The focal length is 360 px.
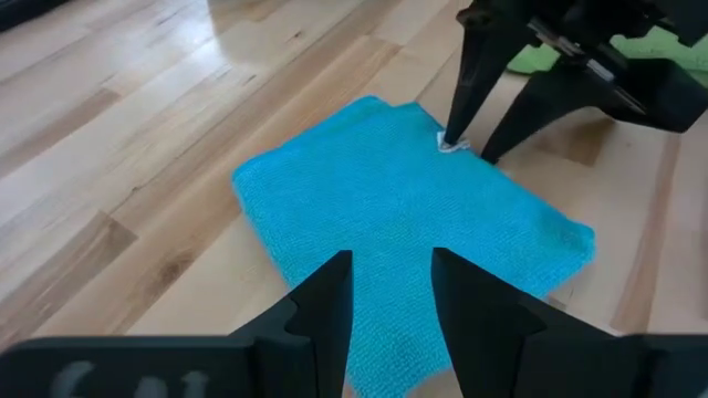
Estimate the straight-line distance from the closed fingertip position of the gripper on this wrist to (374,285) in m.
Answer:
0.074

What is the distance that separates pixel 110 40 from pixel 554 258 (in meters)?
0.448

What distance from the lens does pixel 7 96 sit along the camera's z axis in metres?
0.316

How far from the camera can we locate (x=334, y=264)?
0.092 m

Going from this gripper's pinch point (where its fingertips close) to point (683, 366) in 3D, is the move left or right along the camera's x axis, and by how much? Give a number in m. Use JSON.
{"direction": "right", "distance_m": 0.022}

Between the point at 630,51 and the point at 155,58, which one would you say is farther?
the point at 155,58

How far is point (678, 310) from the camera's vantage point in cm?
17.5

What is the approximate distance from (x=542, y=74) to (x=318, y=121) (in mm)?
156

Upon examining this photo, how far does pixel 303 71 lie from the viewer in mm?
313

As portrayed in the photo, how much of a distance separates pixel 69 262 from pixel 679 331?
329mm

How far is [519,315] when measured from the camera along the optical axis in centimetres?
6.4

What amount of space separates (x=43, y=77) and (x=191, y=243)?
0.268m

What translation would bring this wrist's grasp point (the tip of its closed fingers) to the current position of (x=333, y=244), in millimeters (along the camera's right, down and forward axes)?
(-23, 4, 85)

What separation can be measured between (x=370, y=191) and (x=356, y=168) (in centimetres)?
2.0

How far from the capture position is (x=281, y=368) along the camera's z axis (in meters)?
0.041

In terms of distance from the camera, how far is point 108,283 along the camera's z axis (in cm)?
20.1

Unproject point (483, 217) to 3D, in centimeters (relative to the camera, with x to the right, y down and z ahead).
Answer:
(7.1, 0.8, 20.0)

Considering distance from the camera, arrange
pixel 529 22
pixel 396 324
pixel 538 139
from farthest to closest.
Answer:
pixel 538 139 > pixel 529 22 > pixel 396 324

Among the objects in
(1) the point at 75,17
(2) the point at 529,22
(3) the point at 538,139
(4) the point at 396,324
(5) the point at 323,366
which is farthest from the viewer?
(1) the point at 75,17

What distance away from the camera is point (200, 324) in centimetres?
18.4

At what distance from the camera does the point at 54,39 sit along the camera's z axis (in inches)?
14.75

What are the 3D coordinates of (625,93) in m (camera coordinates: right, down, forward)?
(0.154, -0.063, 0.204)

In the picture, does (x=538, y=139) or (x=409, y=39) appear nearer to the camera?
(x=538, y=139)

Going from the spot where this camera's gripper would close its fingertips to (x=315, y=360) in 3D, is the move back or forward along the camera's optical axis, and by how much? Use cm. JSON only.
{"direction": "back", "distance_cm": 5.2}

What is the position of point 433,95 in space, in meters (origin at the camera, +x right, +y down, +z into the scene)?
(0.060, -0.084, 0.283)

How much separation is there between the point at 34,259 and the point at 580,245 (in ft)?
1.028

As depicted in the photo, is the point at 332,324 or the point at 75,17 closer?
the point at 332,324
